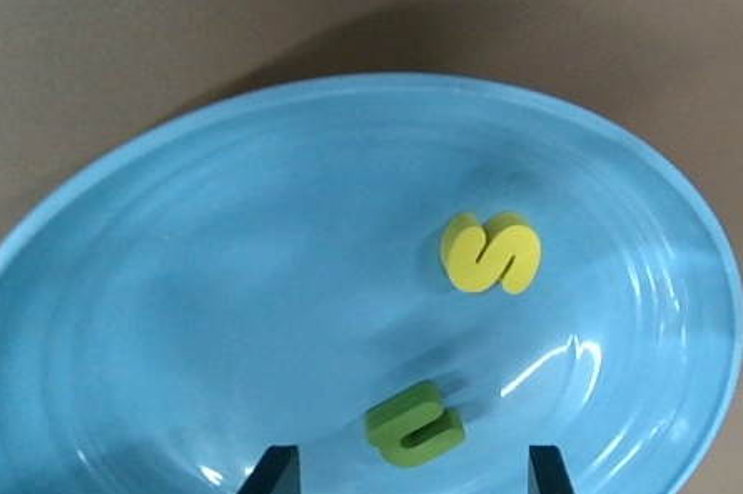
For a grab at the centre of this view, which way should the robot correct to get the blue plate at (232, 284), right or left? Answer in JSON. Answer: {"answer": "left"}
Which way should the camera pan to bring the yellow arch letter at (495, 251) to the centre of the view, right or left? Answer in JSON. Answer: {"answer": "right"}
